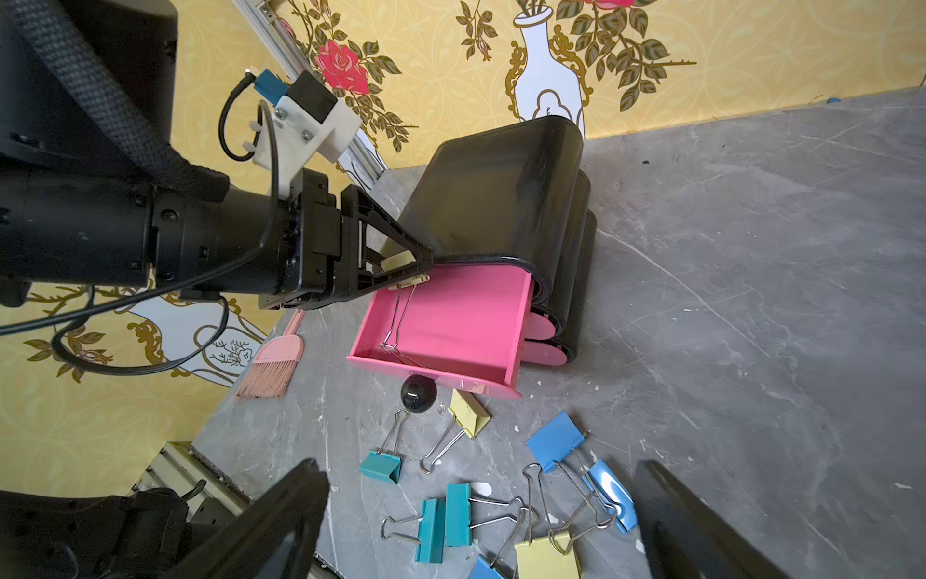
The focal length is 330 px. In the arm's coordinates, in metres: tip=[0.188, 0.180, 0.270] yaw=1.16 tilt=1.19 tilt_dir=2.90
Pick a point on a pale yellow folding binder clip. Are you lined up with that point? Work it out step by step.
Pale yellow folding binder clip: at (468, 411)
Spot straight below the gripper: (592, 548)
Gap right in the image ≈ -0.110 m
Gap up in the image ≈ 0.121 m
Image right, in the arm's axes = (cos(yaw), sin(yaw)) = (cos(1.16), sin(1.16)) = (0.399, 0.917)
Image up, in the arm's axes = (-sin(yaw), cos(yaw)) = (-0.917, 0.399)
Move = gap right × image right + gap up × image up = -0.110 × (0.399, 0.917) + 0.121 × (-0.917, 0.399) = (-0.155, -0.053) m
New position = tip + move = (0.188, 0.180) + (-0.155, -0.053) = (0.033, 0.127) m
Length of the move = √((-0.155)² + (-0.053)²) = 0.164 m
Lined up (within 0.02 m)? 0.164 ≥ 0.02, so no
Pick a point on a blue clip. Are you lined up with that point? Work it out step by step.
Blue clip: at (554, 441)
Spot straight below the gripper: (592, 548)
Gap right in the image ≈ -0.016 m
Gap up in the image ≈ 0.081 m
Image right, in the arm's axes = (cos(yaw), sin(yaw)) = (cos(1.16), sin(1.16)) = (0.399, 0.917)
Image up, in the arm's axes = (-sin(yaw), cos(yaw)) = (-0.917, 0.399)
Move = gap right × image right + gap up × image up = -0.016 × (0.399, 0.917) + 0.081 × (-0.917, 0.399) = (-0.081, 0.018) m
New position = tip + move = (0.188, 0.180) + (-0.081, 0.018) = (0.107, 0.198) m
Length of the move = √((-0.081)² + 0.018²) = 0.083 m
Lined up (within 0.02 m)? 0.083 ≥ 0.02, so no
